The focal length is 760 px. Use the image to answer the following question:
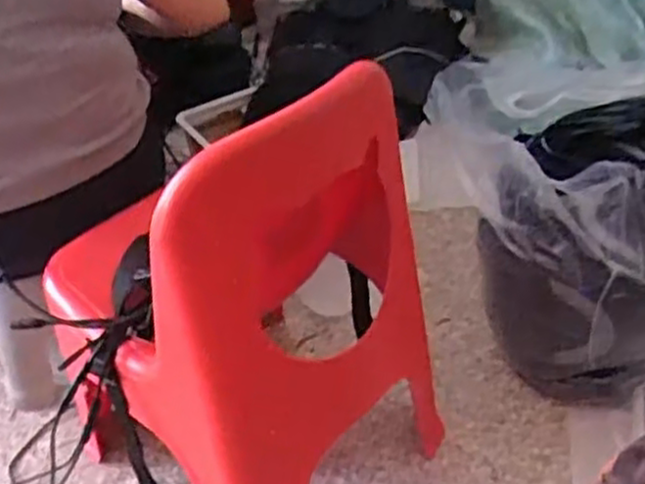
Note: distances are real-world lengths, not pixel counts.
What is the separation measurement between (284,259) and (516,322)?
1.513ft

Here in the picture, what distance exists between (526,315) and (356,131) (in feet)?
1.614

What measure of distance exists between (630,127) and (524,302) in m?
0.319

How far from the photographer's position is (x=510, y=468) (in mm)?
1018

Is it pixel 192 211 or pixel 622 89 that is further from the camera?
pixel 622 89

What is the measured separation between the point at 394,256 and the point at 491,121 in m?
0.582

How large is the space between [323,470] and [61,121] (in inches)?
22.87

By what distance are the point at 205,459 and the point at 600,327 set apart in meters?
0.522

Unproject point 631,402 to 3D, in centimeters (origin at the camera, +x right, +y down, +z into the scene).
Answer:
(43.2, 22.4, 105.8)

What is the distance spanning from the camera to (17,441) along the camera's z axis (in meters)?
1.134

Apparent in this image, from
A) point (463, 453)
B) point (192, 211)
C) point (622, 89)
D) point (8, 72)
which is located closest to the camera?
point (192, 211)

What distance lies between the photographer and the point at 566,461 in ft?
3.330

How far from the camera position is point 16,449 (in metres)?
1.123

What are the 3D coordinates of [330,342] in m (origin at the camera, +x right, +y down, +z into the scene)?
(0.014, 0.167, 1.266)

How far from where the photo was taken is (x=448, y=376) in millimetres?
1165

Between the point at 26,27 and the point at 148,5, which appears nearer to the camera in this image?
the point at 26,27

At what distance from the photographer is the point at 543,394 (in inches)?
43.54

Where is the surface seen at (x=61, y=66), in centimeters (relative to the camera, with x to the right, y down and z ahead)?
(-32.8, -22.1, 96.8)

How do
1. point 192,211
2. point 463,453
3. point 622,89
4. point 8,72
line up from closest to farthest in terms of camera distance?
point 192,211
point 8,72
point 463,453
point 622,89

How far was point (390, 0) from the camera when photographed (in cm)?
229.8

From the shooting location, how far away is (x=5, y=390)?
121.9cm

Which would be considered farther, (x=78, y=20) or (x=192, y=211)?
(x=78, y=20)

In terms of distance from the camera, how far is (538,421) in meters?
1.077
